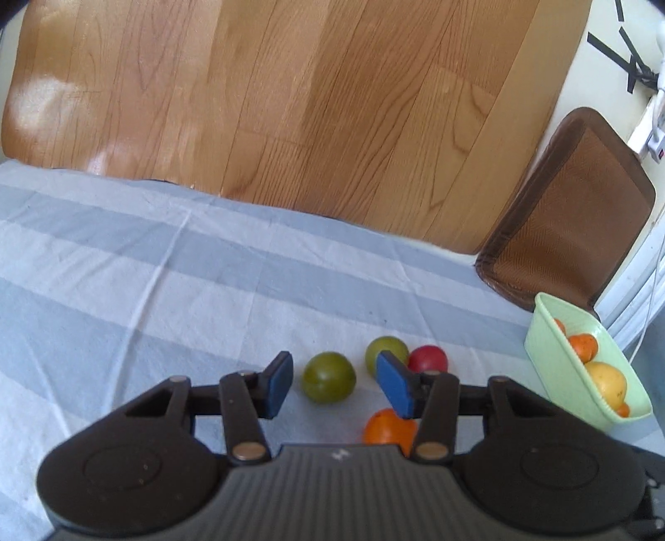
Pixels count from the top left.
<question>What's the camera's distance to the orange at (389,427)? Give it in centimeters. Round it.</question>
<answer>Roughly 14 centimeters.</answer>
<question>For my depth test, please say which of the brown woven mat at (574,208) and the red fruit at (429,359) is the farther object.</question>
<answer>The more distant is the brown woven mat.</answer>
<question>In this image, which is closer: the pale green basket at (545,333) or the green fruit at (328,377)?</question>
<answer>The green fruit is closest.</answer>
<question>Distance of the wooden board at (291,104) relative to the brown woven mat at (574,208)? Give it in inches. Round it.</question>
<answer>It's about 17 inches.</answer>
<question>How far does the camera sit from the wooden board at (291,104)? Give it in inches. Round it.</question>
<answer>It's about 11 inches away.</answer>
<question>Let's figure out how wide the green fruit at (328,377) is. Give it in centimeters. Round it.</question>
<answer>It's about 3 centimeters across.</answer>
